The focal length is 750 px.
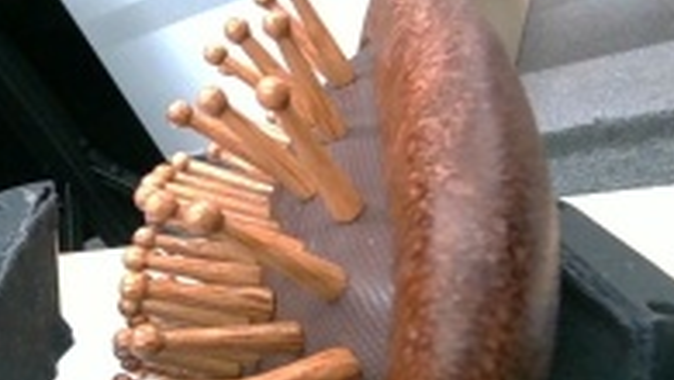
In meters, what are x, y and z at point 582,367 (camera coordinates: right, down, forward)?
(0.028, 0.021, 0.095)

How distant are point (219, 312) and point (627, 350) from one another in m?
0.048

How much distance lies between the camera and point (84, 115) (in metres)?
1.440

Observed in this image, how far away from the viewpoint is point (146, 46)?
1.598 metres

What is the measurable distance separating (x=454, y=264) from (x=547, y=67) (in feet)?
5.140

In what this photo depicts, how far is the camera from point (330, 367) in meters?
0.083

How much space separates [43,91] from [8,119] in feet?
0.305

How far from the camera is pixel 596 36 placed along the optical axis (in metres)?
1.572

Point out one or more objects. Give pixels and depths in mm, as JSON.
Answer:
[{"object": "brush", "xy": [444, 295], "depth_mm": 69}]

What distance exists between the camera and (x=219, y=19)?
1.501 m

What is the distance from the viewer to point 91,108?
4.683 ft

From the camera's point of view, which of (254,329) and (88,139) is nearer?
(254,329)

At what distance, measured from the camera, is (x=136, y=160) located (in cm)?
149.8

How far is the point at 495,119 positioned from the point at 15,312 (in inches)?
2.55

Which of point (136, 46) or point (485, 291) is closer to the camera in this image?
point (485, 291)

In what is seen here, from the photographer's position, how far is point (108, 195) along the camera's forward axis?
58.59 inches

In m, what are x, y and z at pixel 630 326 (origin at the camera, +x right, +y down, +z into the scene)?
(0.031, 0.015, 0.087)
